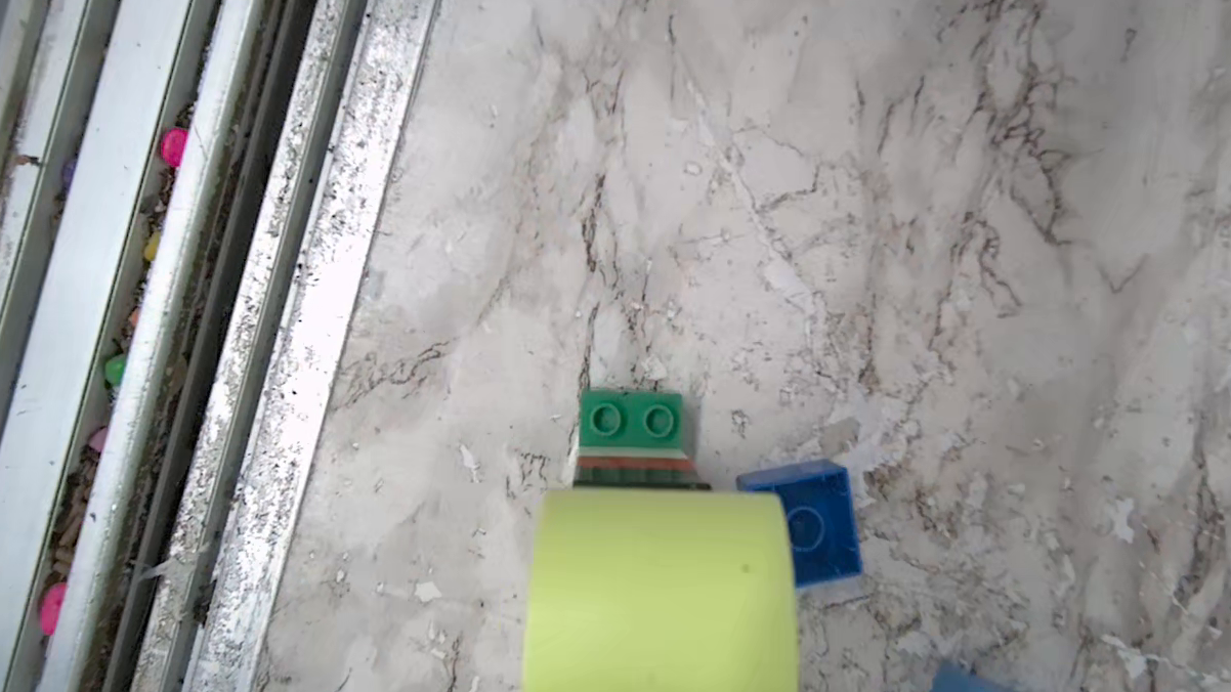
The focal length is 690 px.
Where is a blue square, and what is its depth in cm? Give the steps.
Location: (812, 484)
Edges: (789, 465), (813, 584)
Span in the image = √((813 - 789)² + (584 - 465)²) = 121 px
True span ≈ 3.7 cm
Distance = focal length · true span / span in the image = 690 · 3.7 / 121 = 21.1 cm
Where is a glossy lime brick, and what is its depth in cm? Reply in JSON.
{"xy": [663, 574], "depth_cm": 8.1}
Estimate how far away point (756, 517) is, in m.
0.09
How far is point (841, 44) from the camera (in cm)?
23.7
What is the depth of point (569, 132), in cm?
23.1
